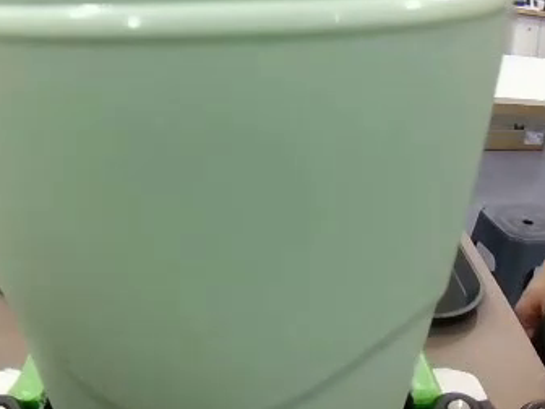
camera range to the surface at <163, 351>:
6.9 cm
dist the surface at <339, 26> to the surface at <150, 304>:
3.6 cm
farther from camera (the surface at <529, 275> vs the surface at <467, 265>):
the surface at <529, 275>
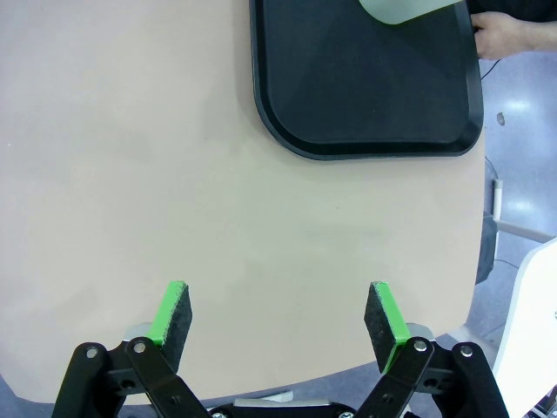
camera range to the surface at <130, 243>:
24.6 cm
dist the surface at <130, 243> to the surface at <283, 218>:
13.6 cm
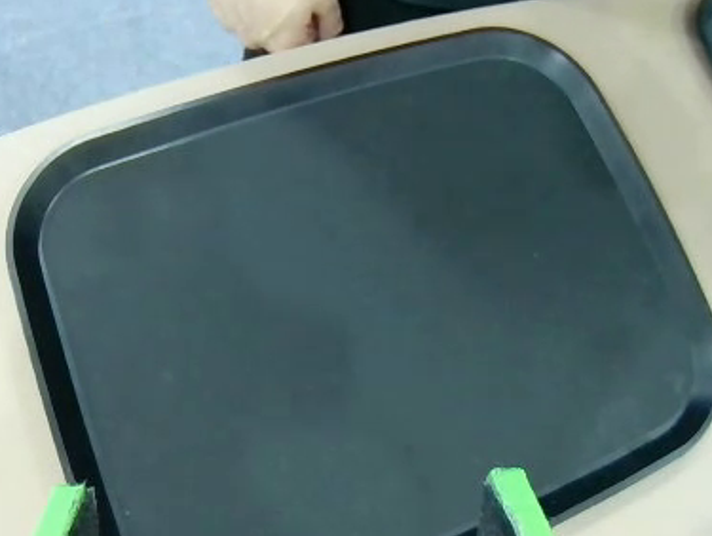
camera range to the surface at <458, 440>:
32.3 cm
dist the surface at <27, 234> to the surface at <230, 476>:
15.7 cm
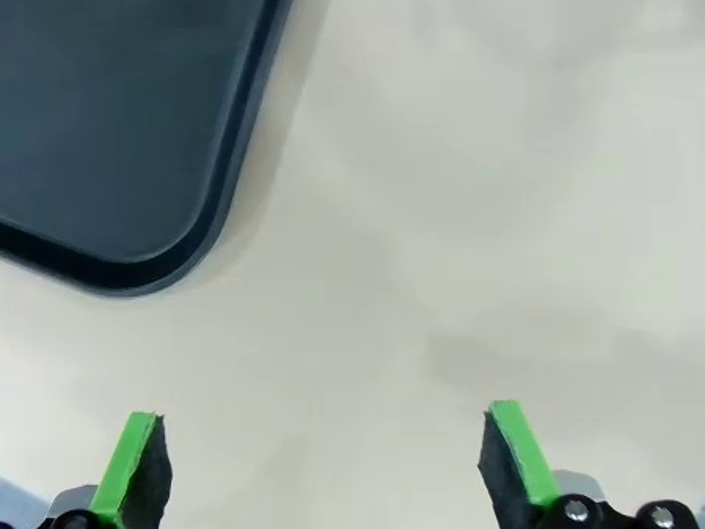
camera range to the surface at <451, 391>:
26.1 cm
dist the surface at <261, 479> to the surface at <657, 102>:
26.5 cm
